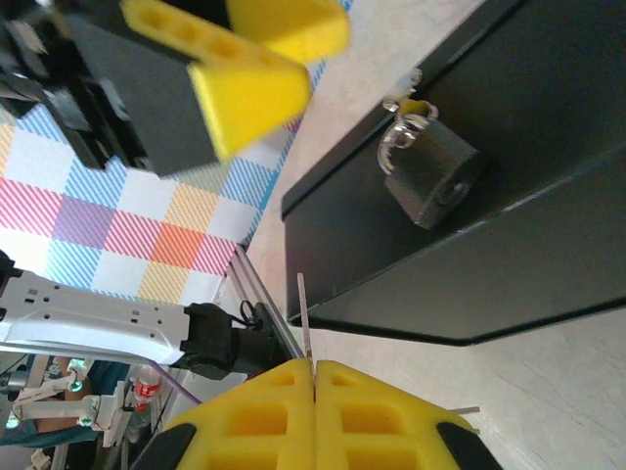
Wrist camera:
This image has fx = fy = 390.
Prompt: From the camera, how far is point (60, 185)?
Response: Approx. 0.666 m

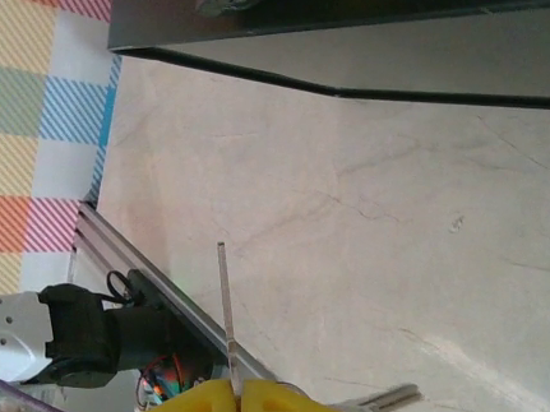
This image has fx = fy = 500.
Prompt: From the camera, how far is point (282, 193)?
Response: Approx. 0.400 m

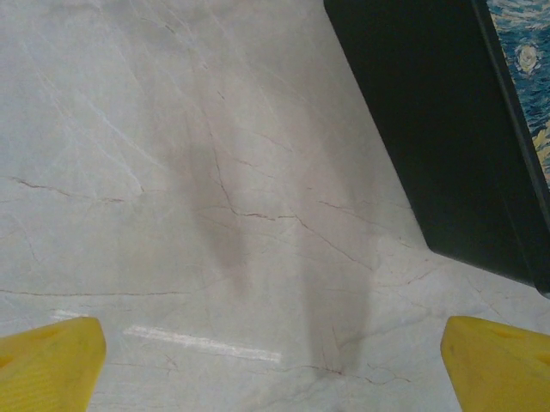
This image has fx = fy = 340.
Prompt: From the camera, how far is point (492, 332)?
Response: Approx. 0.078 m

